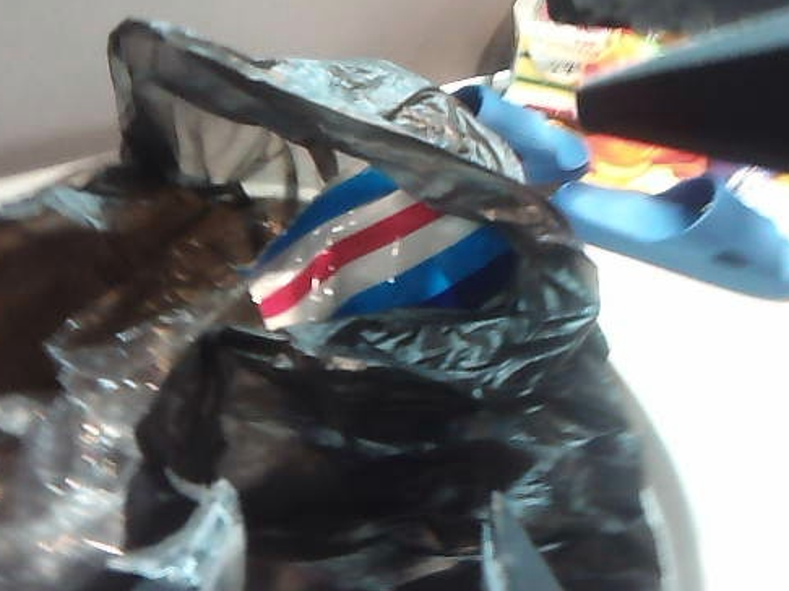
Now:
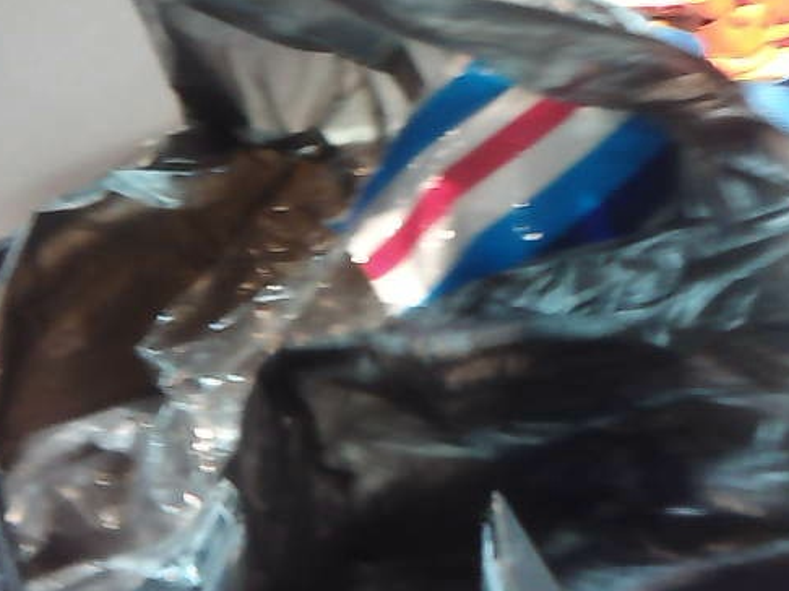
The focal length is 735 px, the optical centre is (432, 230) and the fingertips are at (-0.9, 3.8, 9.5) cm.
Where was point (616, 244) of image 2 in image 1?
[457, 319]
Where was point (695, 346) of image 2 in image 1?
[499, 404]
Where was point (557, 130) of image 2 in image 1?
[427, 227]
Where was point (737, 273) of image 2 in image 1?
[536, 357]
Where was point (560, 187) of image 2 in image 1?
[424, 268]
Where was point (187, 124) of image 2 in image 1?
[125, 160]
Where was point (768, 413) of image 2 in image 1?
[539, 459]
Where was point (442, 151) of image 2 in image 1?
[337, 227]
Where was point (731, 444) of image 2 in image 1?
[510, 477]
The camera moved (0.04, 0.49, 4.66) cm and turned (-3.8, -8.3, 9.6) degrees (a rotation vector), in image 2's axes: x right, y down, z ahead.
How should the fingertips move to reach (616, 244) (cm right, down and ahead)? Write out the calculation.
Match in image 1: (457, 319)
Lens distortion: small
Corrected for the turn = (457, 319) rotated by (3.8, 8.3, -9.6) degrees = (575, 257)
Shift in x = 575 - 616 = -41 px
Pixels from centre = 575 - 432 = 143 px
Depth = (focal length · move right - pixels from centre · move ahead) / shift = (735 · 0.04 - 143 · 4.66) / (-41) = (29.4 - 666.38) / (-41) = -636.98 / (-41) = 15.5 cm
Right of the camera = (x - centre x) · depth / focal length = (616 - 432) · 15.5 / 735 = 3.9 cm
Down from the camera = (y - centre y) · depth / focal length = (244 - 230) · 15.5 / 735 = 0.3 cm
Offset = (right, down, depth) - fingertips = (3.9, 0.3, 15.5) - (-0.9, 3.8, 9.5) = (4.8, -3.5, 6.0) cm
Is that point where the fingertips would close? no
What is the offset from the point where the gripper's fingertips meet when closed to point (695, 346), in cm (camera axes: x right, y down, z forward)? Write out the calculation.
Match in image 1: (499, 404)
Lens distortion: small
Corrected for the turn = (499, 404) rotated by (3.8, 8.3, -9.6) degrees = (631, 335)
Shift in x = 631 - 695 = -64 px
Pixels from centre = 631 - 432 = 199 px
Depth = (focal length · move right - pixels from centre · move ahead) / shift = (735 · 0.04 - 199 · 4.66) / (-64) = (29.4 - 927.34) / (-64) = -897.94 / (-64) = 14.0 cm
Right of the camera = (x - centre x) · depth / focal length = (695 - 432) · 14.0 / 735 = 5.0 cm
Down from the camera = (y - centre y) · depth / focal length = (346 - 230) · 14.0 / 735 = 2.2 cm
Offset = (right, down, depth) - fingertips = (5.0, 2.2, 14.0) - (-0.9, 3.8, 9.5) = (5.9, -1.6, 4.5) cm
Is that point where the fingertips would close? no
